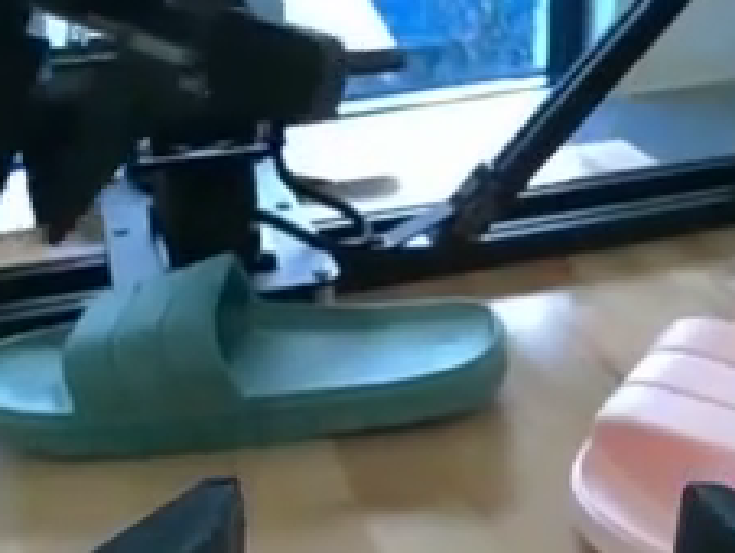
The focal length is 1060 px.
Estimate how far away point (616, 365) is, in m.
0.546
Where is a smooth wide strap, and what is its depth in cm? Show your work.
Location: (154, 333)
Opposite edges: (62, 372), (242, 327)
Apparent span = √((242 - 62)² + (372 - 327)²) = 186 px
Physical span ≈ 9.1 cm
Distance = focal length × physical span / apparent span = 1060 × 9.1 / 186 = 51.9 cm
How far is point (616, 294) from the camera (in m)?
0.614
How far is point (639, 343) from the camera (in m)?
0.565
